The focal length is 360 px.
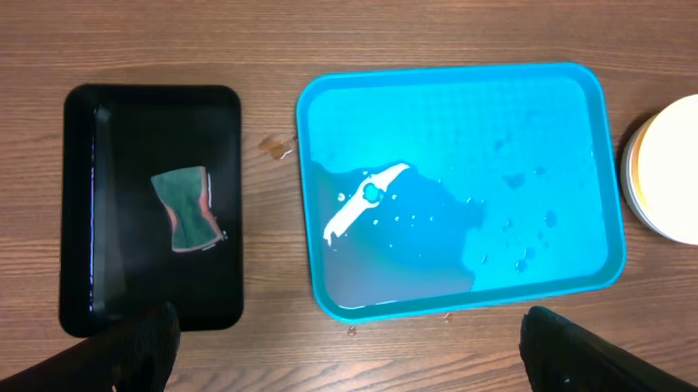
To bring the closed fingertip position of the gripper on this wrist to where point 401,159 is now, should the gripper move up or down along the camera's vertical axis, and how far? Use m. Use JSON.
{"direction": "up", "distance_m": 0.081}

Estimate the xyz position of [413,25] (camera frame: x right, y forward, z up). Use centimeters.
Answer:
(8.5, 46.9, 22.8)

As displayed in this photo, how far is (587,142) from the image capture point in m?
0.48

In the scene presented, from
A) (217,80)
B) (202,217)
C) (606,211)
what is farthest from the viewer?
(606,211)

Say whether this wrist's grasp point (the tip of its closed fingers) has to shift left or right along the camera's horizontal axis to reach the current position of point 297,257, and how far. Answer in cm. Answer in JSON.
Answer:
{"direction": "left", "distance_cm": 6.4}

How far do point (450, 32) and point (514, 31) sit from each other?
9.2 centimetres

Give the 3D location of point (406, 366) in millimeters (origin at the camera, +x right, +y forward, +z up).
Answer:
(70, 439, -211)

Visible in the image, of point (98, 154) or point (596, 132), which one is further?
point (596, 132)

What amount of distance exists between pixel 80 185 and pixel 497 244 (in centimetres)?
50.4

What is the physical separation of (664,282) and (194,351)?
62.6 cm

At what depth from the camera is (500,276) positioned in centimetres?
45.7

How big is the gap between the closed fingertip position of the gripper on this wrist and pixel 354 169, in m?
0.36

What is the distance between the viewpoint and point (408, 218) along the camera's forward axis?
1.470 ft

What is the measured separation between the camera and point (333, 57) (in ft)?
1.49

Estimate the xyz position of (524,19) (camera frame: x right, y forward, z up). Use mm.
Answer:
(242, 488, 248)

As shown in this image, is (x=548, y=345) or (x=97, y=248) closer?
(x=548, y=345)

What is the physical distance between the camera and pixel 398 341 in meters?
0.44

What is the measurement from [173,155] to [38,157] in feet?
0.50

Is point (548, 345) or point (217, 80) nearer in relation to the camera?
point (548, 345)

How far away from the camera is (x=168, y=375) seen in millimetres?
92

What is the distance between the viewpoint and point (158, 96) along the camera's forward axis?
406mm

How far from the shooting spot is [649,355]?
476 mm

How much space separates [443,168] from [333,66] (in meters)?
0.19

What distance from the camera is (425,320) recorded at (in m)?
0.45

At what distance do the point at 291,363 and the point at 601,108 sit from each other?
0.52 meters

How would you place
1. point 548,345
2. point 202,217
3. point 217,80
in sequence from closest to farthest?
point 548,345
point 202,217
point 217,80

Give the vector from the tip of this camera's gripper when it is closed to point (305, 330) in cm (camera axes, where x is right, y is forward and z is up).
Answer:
(-5.3, 33.3, -12.8)
